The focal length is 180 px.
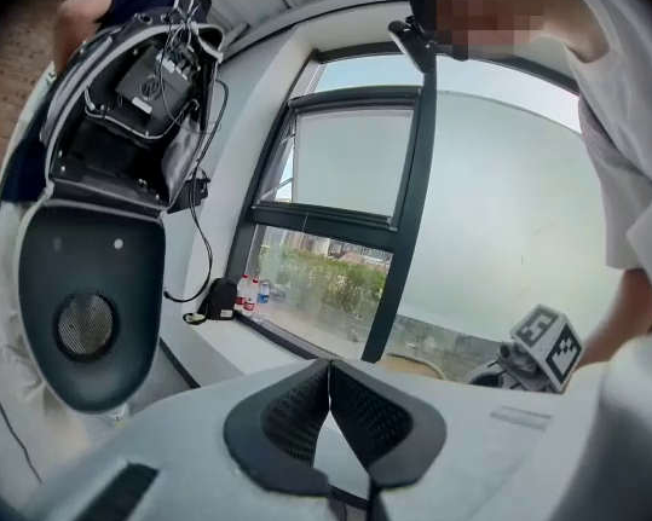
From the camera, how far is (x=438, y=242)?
713 mm

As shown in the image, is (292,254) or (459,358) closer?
(459,358)

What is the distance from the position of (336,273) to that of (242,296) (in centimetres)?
61.1

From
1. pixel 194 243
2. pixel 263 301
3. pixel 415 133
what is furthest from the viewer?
pixel 263 301

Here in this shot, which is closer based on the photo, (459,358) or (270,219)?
(459,358)

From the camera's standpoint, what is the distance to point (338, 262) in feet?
2.95

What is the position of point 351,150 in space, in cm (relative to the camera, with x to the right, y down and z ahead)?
(14.6, -64.7, 97.9)

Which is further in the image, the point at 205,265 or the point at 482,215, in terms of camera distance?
the point at 205,265

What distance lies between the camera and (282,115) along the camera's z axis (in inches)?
41.59

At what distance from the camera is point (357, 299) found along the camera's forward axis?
83.7 centimetres

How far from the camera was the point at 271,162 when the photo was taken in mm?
1061

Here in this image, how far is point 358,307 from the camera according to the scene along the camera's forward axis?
828 millimetres

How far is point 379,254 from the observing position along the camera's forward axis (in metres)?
0.81

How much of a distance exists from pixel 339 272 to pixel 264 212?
0.56 meters

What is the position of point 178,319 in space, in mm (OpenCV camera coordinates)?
(-835, 325, 835)

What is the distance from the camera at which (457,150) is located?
0.70 meters

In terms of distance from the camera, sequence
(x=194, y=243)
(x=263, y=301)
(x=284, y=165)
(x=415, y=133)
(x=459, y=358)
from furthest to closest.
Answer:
(x=284, y=165), (x=263, y=301), (x=194, y=243), (x=415, y=133), (x=459, y=358)

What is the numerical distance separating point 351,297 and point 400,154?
786mm

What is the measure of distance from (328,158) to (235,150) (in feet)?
1.78

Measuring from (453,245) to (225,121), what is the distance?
1.40 metres

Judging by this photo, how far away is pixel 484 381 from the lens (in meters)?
0.18

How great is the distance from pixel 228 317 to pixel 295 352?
1.517 ft

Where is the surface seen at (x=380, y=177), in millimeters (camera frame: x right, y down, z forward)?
(281, -437, 887)
